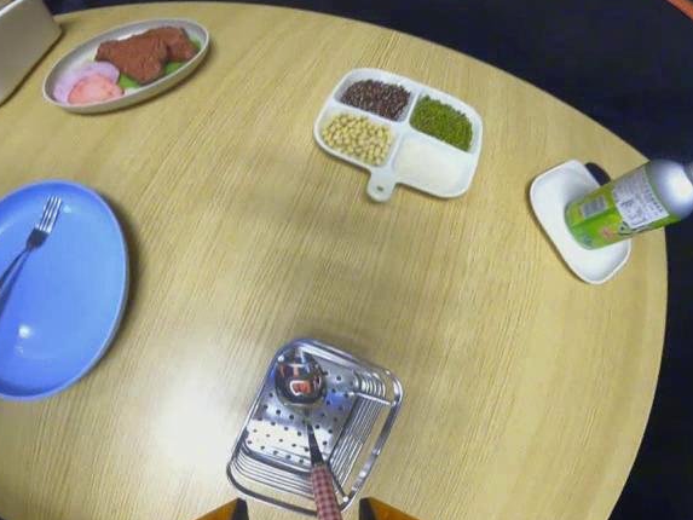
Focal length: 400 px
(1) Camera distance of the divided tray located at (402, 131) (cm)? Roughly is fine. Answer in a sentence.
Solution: The camera sees the divided tray located at (402, 131) at a depth of 37 centimeters.
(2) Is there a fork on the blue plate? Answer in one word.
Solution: Yes
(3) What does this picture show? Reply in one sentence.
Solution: It shows a wooden table set with dishes of food, a plate and fork, a can, and a metal tray holding a shiny utensil.
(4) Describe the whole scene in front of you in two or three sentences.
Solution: A light wood-grain table with a curved edge holds a blue plate with a fork, an oval dish of food, and a white divided tray with beans and other contents in its compartments. On the right, a green and silver can stands on a small white dish. Nearest to me is a perforated metal rack or tray with a shiny metal utensil that has a red checkered handle.
